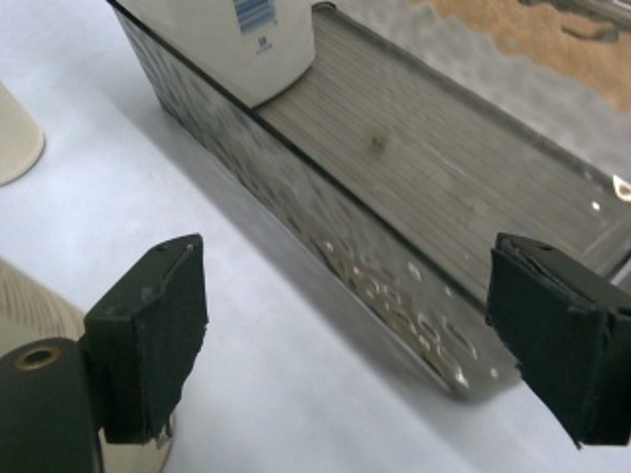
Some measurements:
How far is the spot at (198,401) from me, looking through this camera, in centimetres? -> About 18.6 centimetres.
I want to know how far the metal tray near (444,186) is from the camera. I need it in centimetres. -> About 23.4 centimetres.
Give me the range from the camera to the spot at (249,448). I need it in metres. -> About 0.176 metres.
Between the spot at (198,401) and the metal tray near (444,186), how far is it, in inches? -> About 6.5 inches.
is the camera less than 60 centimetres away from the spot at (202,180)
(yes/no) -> Yes.
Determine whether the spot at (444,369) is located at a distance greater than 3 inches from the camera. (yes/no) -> Yes.
